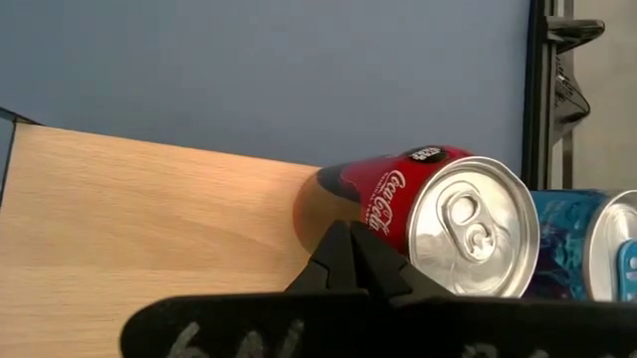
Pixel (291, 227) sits 8 inches from the camera.
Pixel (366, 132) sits 11 inches from the camera.
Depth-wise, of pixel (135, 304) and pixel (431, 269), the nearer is pixel (431, 269).
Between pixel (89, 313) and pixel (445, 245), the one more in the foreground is pixel (445, 245).
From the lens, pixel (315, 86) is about 11 inches away.
